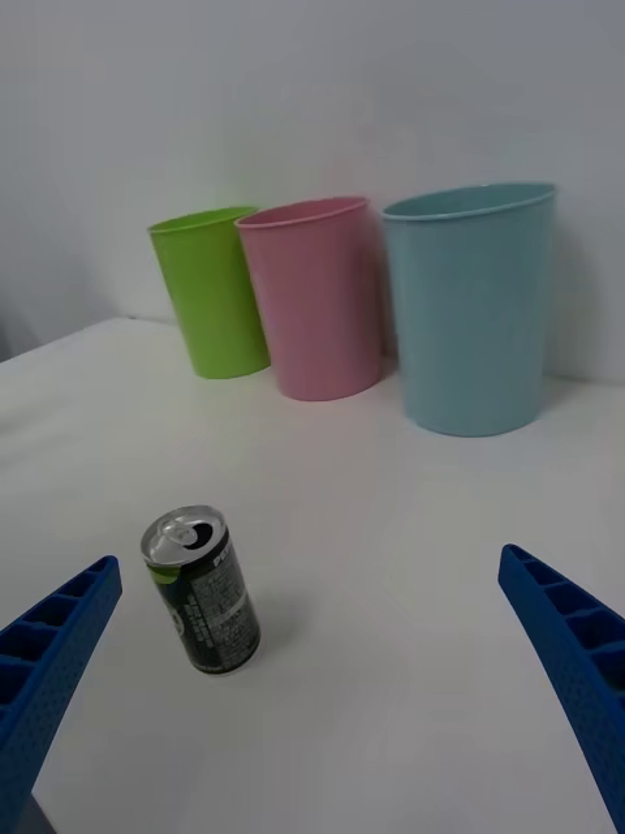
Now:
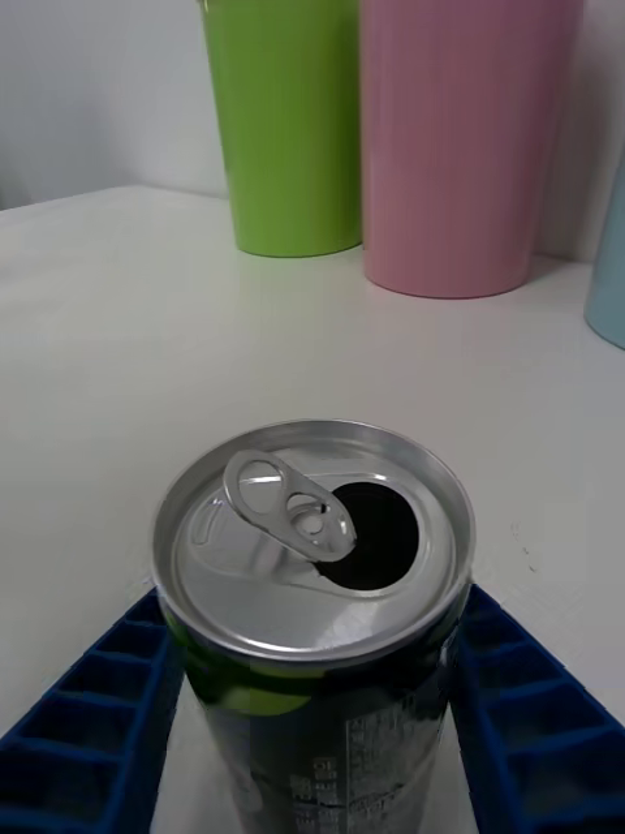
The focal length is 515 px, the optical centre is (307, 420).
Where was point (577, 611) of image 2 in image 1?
[337, 571]
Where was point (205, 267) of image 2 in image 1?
[169, 392]
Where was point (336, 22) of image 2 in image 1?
[233, 240]
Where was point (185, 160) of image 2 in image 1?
[151, 299]
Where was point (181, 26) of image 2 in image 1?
[138, 216]
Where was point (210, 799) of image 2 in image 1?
[174, 656]
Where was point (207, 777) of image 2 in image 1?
[173, 650]
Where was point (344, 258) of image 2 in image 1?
[264, 374]
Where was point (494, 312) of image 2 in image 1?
[349, 408]
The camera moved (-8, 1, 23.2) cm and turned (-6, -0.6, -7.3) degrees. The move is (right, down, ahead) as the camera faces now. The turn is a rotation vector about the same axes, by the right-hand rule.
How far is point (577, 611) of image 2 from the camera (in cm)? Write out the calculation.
Match in image 1: (337, 571)
Lens distortion: small
Without the rotation = (337, 571) rotated by (6, 0.6, 7.3) degrees = (326, 517)
Shift in x = 326 - 577 = -251 px
Pixels from centre = 326 - 307 = 19 px
Depth = (focal length * move right - pixels from centre * move ahead) / shift = (515 * (-8) - 19 * 23.2) / (-251) = (-4120 - 440.8) / (-251) = -4560.8 / (-251) = 18.2 cm
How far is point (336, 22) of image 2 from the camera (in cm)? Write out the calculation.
Match in image 1: (233, 240)
Lens distortion: too large to triangulate
Estimated depth: about 41.9 cm
